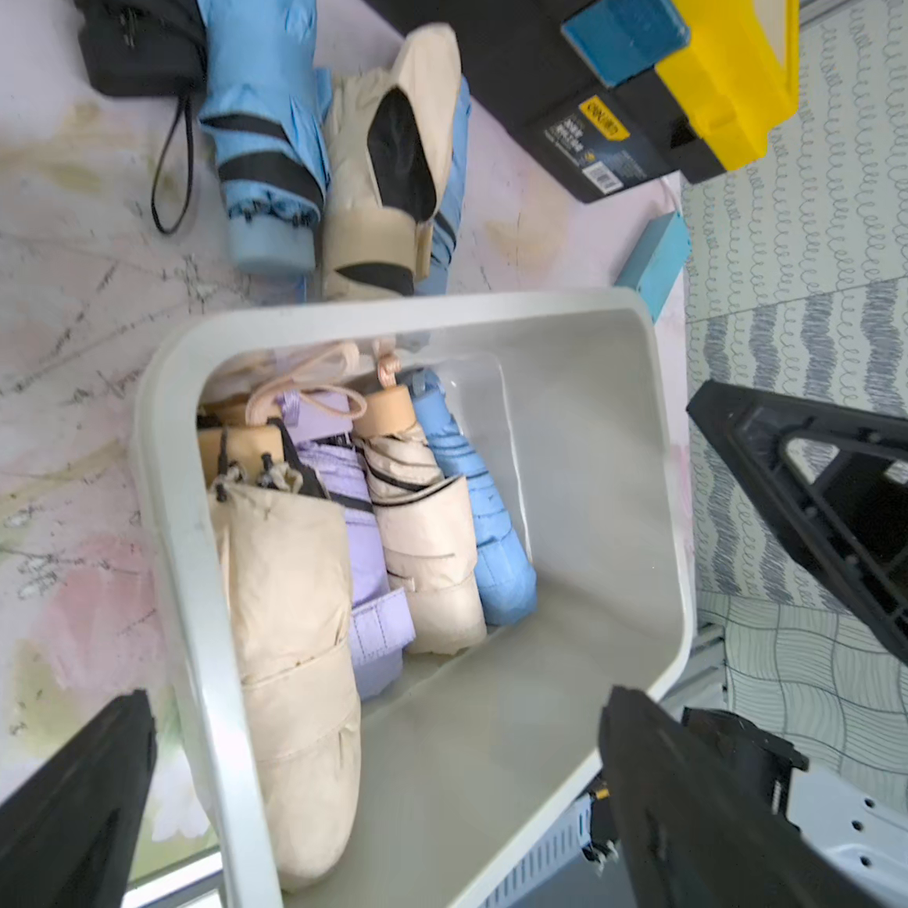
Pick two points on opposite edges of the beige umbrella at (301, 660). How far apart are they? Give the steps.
Actual size ≈ 14.7 cm
Edge pixels: (270, 465), (334, 865)
Size in pixels = √((334 − 270)² + (865 − 465)²) = 405 px
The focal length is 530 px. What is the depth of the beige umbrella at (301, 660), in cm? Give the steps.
Distance from the camera = focal length × actual size / size in pixels = 530 × 14.7 / 405 = 19.2 cm
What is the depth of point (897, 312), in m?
0.585
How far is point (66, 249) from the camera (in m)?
0.256
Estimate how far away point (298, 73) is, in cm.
28.5
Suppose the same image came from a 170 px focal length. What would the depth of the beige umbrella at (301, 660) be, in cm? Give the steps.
Distance from the camera = focal length × actual size / size in pixels = 170 × 14.7 / 405 = 6.2 cm
